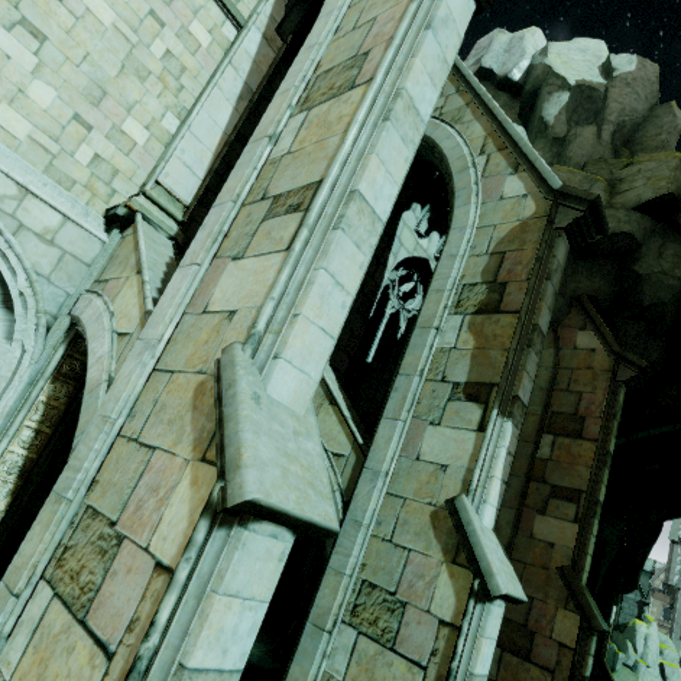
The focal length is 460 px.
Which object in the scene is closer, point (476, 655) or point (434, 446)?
point (476, 655)

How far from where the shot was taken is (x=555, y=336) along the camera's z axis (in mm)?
13274

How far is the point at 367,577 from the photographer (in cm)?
660

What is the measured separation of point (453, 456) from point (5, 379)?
6.60 m

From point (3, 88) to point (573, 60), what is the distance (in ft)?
61.6

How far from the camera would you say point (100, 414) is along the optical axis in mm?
4629

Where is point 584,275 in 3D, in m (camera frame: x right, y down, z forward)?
(7.22, -1.85, 13.49)

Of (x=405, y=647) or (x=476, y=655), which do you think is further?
(x=405, y=647)

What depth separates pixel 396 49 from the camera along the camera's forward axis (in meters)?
4.88

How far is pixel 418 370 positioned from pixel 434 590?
3547 mm

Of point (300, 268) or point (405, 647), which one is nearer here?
point (300, 268)

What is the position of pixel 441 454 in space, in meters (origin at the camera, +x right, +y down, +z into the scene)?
(1.58, 1.80, 6.94)

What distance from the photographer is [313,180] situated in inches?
180

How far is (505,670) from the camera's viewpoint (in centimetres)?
959

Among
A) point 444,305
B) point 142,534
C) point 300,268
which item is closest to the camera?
point 142,534

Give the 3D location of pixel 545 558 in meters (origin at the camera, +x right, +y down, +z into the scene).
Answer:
(4.91, 5.23, 10.31)

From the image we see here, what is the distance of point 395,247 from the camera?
13.2 meters

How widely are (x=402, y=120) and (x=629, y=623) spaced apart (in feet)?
147

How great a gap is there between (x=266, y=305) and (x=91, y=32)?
7.22 meters

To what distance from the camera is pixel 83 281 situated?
7588 millimetres

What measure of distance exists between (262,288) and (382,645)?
202 inches

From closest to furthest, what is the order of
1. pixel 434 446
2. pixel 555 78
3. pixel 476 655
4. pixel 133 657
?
pixel 133 657 → pixel 476 655 → pixel 434 446 → pixel 555 78

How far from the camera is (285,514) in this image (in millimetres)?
2859
